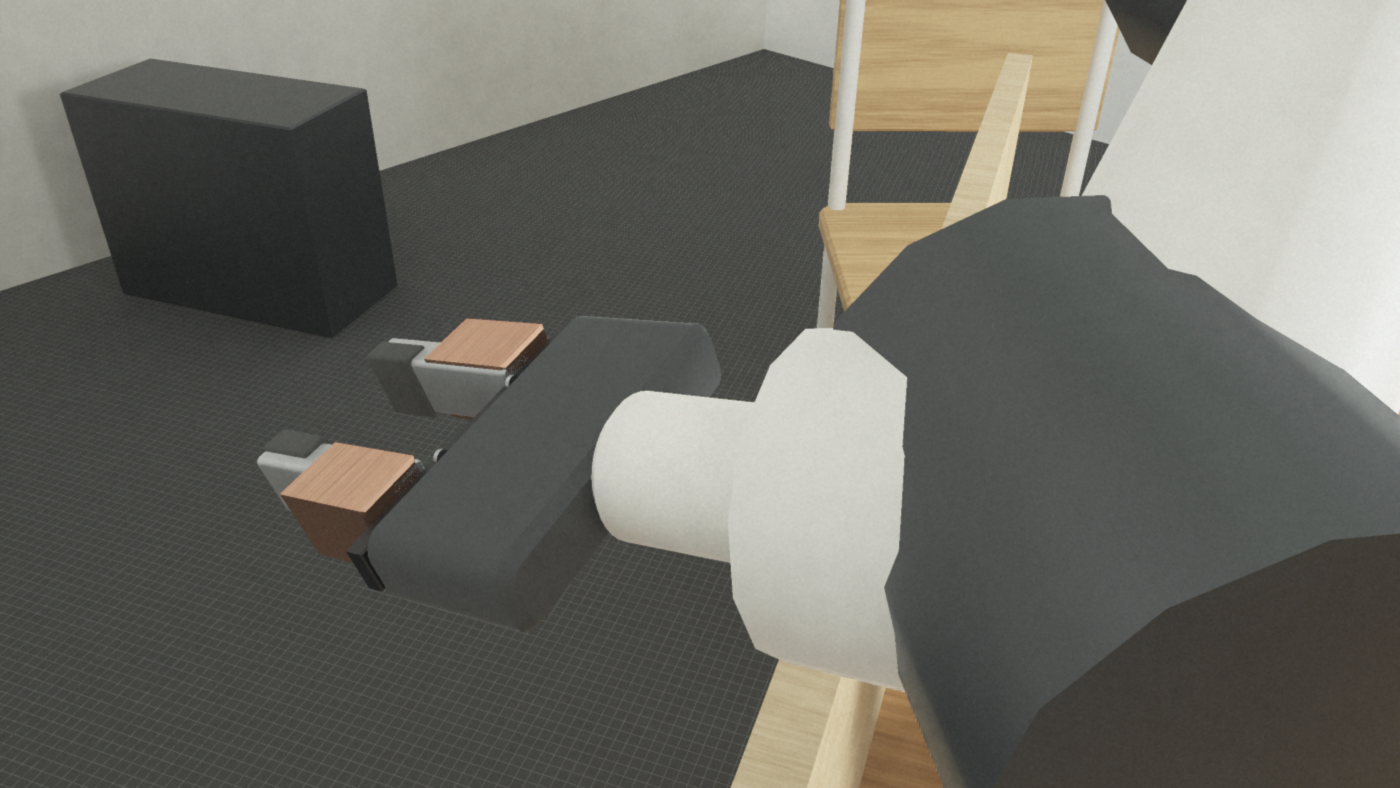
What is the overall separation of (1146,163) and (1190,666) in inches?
4.95

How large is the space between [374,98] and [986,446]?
2996 mm

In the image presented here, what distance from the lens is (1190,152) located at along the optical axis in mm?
234

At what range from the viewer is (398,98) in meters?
2.976

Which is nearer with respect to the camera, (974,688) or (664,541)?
(974,688)

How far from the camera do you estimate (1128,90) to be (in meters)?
3.181

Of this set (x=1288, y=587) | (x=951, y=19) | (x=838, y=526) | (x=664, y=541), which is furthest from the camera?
(x=951, y=19)

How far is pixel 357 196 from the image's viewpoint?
2251mm

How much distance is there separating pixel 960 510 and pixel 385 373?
223 millimetres

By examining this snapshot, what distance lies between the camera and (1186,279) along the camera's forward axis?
209 mm

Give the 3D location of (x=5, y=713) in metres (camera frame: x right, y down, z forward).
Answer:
(-0.934, 0.430, 1.454)

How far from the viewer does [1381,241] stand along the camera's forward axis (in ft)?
0.712

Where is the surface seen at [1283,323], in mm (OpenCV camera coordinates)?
(109, -13, 203)

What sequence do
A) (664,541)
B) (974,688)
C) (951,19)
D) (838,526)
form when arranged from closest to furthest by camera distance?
1. (974,688)
2. (838,526)
3. (664,541)
4. (951,19)

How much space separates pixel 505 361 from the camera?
1.068ft

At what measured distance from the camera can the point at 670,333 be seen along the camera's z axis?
1.025 feet

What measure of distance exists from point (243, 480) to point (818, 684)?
1.751 m

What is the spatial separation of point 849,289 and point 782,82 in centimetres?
239.0

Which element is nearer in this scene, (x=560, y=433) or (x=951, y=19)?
(x=560, y=433)

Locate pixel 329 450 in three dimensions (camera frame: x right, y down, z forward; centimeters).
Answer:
(-10.7, 1.6, 31.1)

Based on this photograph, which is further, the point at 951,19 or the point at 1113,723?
the point at 951,19

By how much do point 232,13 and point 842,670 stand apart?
275.8 cm

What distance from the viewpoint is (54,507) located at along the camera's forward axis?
1807 millimetres
